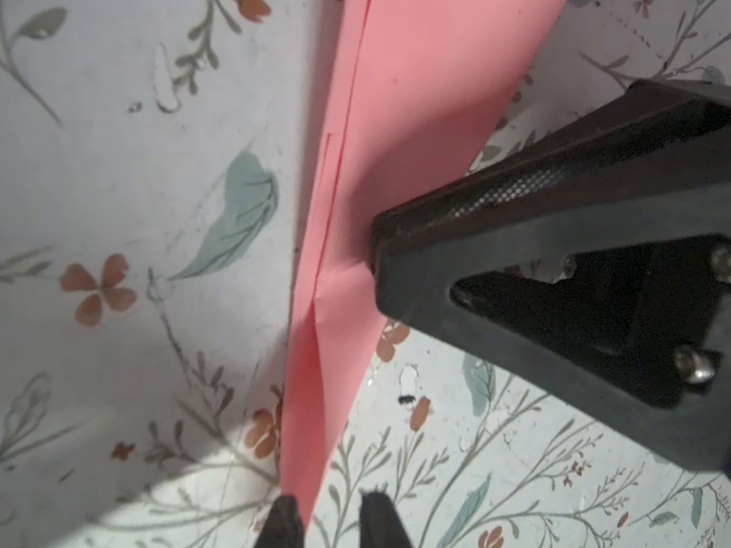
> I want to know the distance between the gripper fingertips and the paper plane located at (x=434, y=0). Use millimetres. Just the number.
107
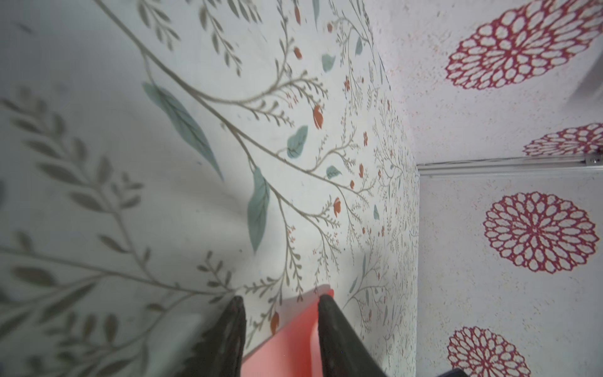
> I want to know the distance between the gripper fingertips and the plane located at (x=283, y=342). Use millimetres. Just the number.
48
